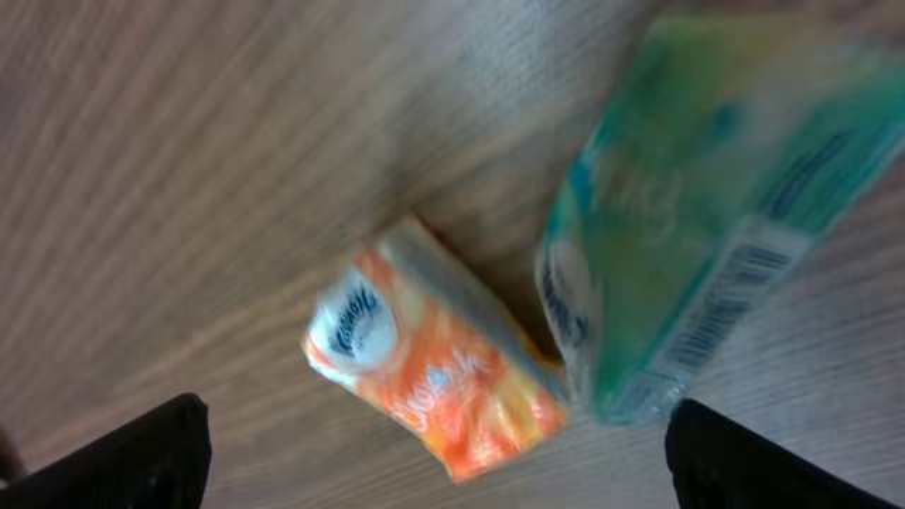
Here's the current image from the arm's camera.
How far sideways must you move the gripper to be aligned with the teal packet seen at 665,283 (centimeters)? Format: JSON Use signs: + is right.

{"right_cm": 4.5}

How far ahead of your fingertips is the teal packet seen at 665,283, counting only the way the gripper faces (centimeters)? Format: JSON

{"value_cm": 1.1}

